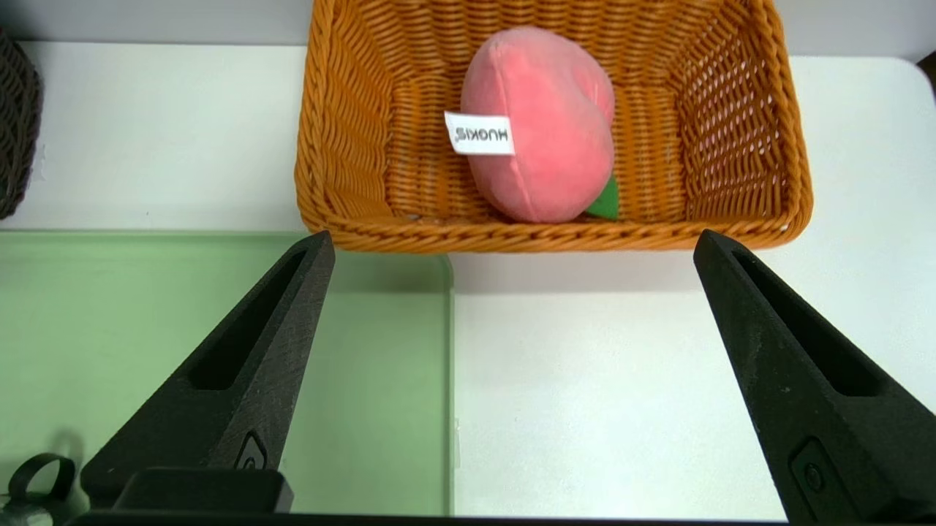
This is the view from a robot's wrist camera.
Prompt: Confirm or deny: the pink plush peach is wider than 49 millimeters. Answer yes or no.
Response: Yes.

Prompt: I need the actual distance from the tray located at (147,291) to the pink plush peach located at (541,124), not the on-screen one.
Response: 291 millimeters.

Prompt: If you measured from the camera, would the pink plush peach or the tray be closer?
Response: The pink plush peach.

